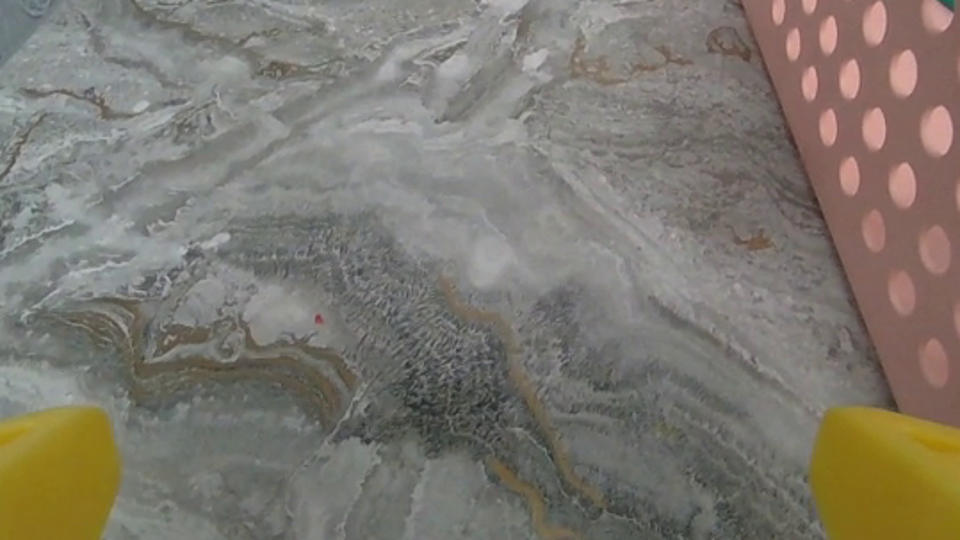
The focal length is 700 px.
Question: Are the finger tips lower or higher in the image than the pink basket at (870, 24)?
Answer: lower

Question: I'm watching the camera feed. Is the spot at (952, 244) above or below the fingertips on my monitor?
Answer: above

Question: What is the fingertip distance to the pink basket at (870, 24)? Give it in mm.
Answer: 120

